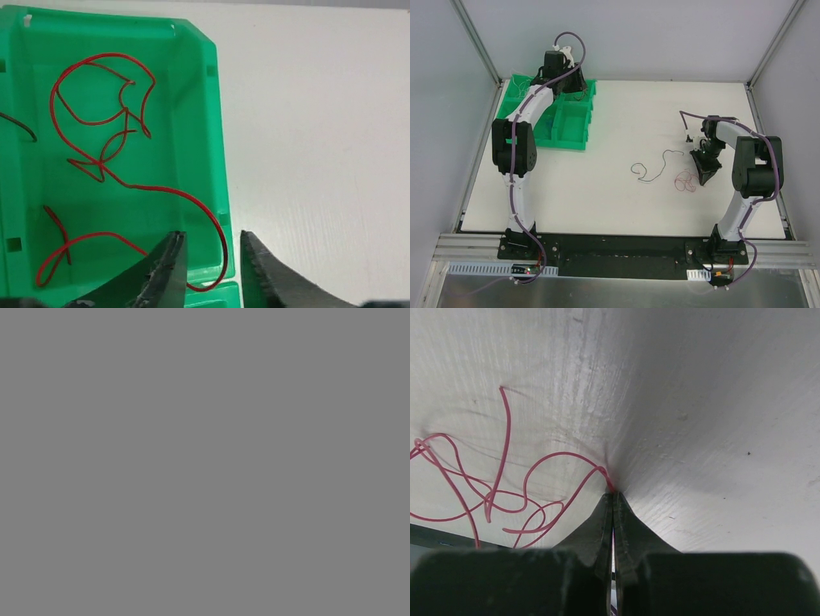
Straight-line distance, gripper fingertips to the green bins at pixel (205, 129)? Reply in plain English.

roughly 3in

